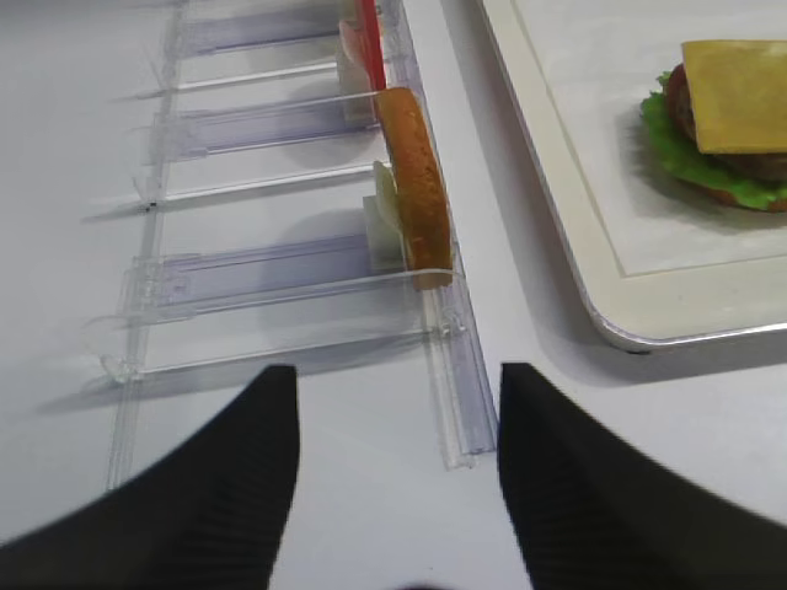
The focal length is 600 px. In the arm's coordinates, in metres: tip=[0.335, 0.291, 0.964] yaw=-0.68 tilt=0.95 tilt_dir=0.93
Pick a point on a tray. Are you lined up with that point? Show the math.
Tray: at (668, 307)
Where the gripper would land if it went straight down: (414, 543)
Offset right in the picture ~ 0.132 m
Offset up in the picture ~ 0.108 m
Picture right, in the arm's axes = (cos(yaw), sin(yaw)) = (cos(-0.68), sin(-0.68)) = (0.778, -0.629)
Picture up, in the arm's axes = (-sin(yaw), cos(yaw)) = (0.629, 0.778)
Move = offset right * picture right + offset up * picture up = 0.132 * (0.778, -0.629) + 0.108 * (0.629, 0.778) = (0.171, 0.001) m
Target = tip + move = (0.335, 0.291) + (0.171, 0.001) = (0.506, 0.292) m
Length of the move = sqrt(0.171**2 + 0.001**2) = 0.171 m
Lined up (within 0.02 m)? 0.171 >= 0.02, so no
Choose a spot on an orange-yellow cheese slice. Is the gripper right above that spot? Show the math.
Orange-yellow cheese slice: at (735, 79)
Where the gripper would land if it went straight down: (414, 543)
Offset right in the picture ~ 0.182 m
Offset up in the picture ~ 0.225 m
Picture right, in the arm's axes = (cos(yaw), sin(yaw)) = (cos(-0.68), sin(-0.68)) = (0.778, -0.629)
Picture up, in the arm's axes = (-sin(yaw), cos(yaw)) = (0.629, 0.778)
Move = offset right * picture right + offset up * picture up = 0.182 * (0.778, -0.629) + 0.225 * (0.629, 0.778) = (0.283, 0.061) m
Target = tip + move = (0.335, 0.291) + (0.283, 0.061) = (0.618, 0.352) m
Length of the move = sqrt(0.283**2 + 0.061**2) = 0.289 m
Lined up (within 0.02 m)? 0.289 >= 0.02, so no
